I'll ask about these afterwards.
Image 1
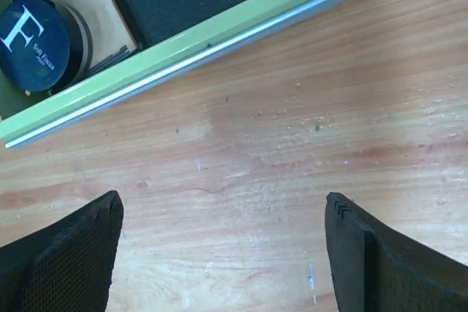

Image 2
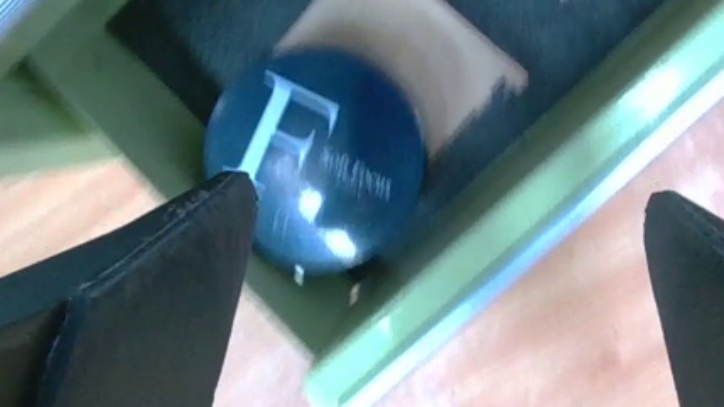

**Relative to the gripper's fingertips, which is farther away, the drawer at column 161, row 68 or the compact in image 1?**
the compact

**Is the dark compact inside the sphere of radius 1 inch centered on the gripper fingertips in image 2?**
no

